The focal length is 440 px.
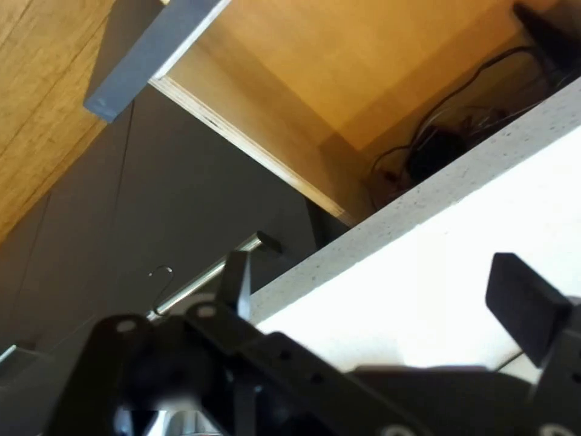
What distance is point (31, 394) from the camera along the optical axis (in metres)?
0.70

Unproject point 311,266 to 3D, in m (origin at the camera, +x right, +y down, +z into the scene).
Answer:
(0.018, 0.043, 0.395)

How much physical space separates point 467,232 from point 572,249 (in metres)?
0.11

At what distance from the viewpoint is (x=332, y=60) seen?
1.306 feet

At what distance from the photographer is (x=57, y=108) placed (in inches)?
46.32

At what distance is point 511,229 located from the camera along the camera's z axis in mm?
361

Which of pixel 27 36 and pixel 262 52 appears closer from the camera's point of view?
pixel 262 52

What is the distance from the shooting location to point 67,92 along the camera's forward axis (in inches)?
45.24

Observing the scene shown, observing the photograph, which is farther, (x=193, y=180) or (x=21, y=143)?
(x=21, y=143)

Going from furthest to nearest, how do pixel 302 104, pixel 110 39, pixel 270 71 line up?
pixel 302 104 > pixel 270 71 > pixel 110 39

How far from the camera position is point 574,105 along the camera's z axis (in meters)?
0.30

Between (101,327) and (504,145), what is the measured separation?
30.4 centimetres

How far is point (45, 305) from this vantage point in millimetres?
847

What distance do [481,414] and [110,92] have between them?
0.25 m

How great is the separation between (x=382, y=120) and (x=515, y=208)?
162mm

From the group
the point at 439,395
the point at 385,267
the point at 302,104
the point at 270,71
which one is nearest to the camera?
the point at 439,395

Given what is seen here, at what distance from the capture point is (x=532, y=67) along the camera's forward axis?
0.43 metres

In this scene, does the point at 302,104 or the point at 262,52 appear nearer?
the point at 262,52

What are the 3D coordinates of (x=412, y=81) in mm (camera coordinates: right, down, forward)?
(116, -130, 424)

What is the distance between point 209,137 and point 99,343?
0.61 meters

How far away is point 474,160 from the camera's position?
0.33 meters

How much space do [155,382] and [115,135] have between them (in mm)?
1072

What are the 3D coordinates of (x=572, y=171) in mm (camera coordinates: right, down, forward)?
(203, -33, 322)
